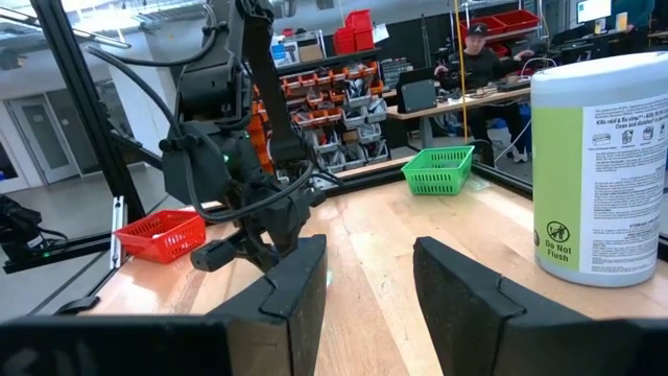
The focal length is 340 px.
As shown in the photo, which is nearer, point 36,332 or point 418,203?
point 36,332

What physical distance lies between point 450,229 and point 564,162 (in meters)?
0.22

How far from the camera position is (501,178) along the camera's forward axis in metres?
0.63

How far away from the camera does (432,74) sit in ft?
7.50

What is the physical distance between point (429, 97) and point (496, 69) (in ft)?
3.33

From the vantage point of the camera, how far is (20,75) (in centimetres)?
428.9

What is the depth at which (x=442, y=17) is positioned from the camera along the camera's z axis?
4799mm

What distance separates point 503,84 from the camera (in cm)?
264.3

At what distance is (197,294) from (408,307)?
300 millimetres

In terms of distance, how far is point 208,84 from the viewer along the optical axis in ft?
1.18

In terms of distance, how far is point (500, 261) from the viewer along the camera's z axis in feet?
1.34

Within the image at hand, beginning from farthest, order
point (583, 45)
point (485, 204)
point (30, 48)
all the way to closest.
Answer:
point (30, 48), point (583, 45), point (485, 204)

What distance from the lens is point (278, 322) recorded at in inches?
2.20

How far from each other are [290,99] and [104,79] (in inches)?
139.83

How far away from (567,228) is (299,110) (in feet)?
7.22

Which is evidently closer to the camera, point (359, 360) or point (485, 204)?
point (359, 360)

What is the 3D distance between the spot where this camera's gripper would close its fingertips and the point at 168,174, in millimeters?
270

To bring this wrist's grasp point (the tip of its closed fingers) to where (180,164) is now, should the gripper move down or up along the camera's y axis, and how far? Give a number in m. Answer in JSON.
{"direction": "up", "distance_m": 0.042}

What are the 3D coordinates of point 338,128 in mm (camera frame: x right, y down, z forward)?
(24, -440, 2438)

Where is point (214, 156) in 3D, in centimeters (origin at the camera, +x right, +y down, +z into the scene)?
(-11.0, -3.1, 30.7)

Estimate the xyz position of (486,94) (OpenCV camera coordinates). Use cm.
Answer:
(111.1, -70.1, 246.8)

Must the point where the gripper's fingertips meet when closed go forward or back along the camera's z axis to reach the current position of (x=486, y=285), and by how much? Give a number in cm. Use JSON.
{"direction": "back", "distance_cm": 4.1}

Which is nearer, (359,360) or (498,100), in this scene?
(359,360)

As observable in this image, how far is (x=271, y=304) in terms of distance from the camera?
0.06m

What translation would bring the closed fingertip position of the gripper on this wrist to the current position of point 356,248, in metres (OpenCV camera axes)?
(0.021, 0.069, 0.405)

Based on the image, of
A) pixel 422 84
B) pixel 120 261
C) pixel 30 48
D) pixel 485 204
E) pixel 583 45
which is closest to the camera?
pixel 485 204

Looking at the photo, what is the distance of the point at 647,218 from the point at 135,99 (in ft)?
17.66
